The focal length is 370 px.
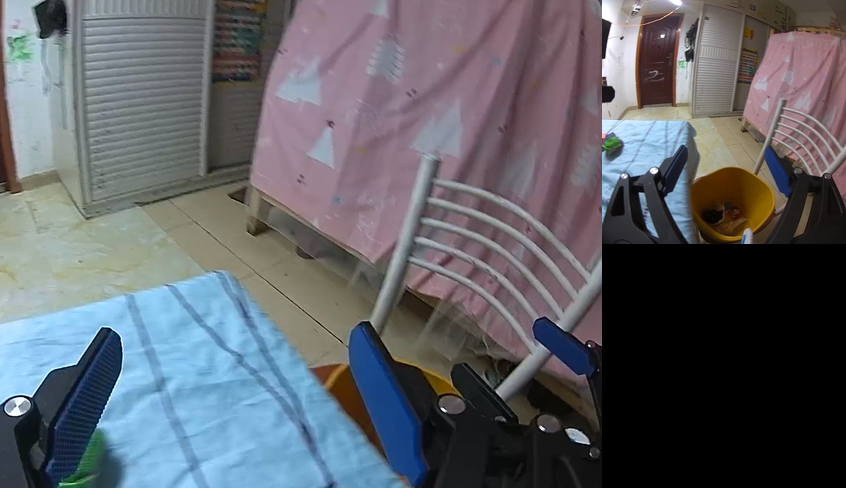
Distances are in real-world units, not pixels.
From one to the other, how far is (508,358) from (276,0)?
2228 mm

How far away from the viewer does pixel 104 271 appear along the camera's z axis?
4.662ft

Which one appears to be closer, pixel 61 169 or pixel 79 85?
pixel 79 85

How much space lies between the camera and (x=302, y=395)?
27.7cm

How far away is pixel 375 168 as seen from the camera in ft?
4.387

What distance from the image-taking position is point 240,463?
8.56 inches

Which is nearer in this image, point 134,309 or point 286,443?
point 286,443

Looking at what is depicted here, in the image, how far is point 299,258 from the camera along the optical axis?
1775 millimetres

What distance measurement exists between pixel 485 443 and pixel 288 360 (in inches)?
9.97

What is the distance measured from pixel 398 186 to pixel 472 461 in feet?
4.296

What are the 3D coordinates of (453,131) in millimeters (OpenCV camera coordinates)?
(529, -369, 1144)

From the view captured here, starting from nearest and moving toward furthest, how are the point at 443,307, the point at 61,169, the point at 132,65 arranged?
1. the point at 443,307
2. the point at 132,65
3. the point at 61,169

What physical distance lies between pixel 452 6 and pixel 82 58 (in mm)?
1538

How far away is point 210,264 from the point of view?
1609 millimetres

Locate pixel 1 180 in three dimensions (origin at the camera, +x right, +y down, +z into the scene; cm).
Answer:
(-184.7, -40.3, 173.9)

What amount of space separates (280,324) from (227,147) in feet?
4.336

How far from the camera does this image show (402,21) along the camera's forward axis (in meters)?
1.154

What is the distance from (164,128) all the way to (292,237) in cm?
89.8

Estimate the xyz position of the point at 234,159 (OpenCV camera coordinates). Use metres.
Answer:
(-0.422, -0.552, 2.348)

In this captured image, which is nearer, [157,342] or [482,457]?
[482,457]

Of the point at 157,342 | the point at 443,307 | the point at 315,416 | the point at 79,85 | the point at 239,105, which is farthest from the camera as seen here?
the point at 239,105

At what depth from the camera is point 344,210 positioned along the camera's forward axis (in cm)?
144.0

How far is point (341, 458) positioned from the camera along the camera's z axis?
235mm
